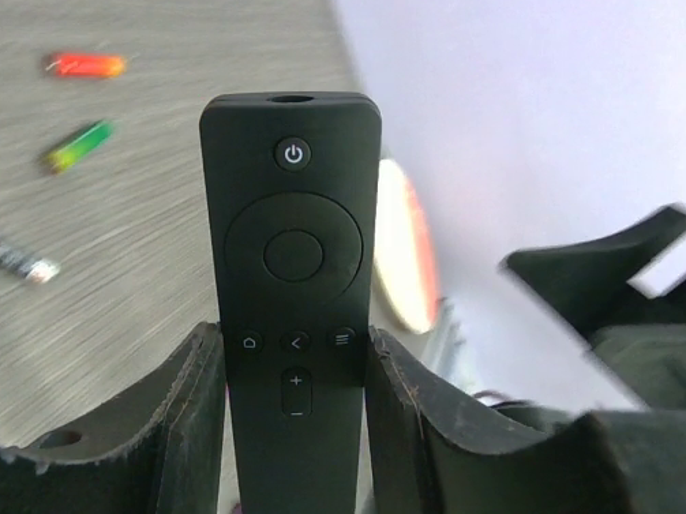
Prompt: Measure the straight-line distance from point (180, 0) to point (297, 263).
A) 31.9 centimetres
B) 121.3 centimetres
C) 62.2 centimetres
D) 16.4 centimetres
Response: A

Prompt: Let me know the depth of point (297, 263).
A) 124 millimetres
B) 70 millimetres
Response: A

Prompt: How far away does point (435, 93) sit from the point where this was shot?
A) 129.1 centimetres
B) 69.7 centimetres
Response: B

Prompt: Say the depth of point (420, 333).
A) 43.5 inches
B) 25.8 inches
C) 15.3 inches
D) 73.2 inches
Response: B

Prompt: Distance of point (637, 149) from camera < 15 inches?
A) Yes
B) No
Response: B

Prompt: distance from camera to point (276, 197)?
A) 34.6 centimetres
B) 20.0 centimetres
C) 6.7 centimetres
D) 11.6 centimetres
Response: D

